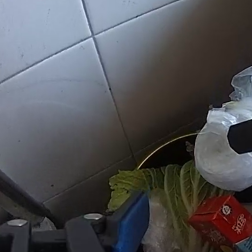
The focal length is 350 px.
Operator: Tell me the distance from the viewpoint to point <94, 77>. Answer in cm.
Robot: around 35.1 centimeters
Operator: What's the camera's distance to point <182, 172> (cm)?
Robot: around 42.1 centimeters
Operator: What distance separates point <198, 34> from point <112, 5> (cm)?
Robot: around 12.1 centimeters
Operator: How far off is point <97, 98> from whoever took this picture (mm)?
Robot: around 378 millimeters
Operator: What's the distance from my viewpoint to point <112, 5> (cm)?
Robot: around 29.2 centimeters
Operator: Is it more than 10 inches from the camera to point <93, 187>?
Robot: yes
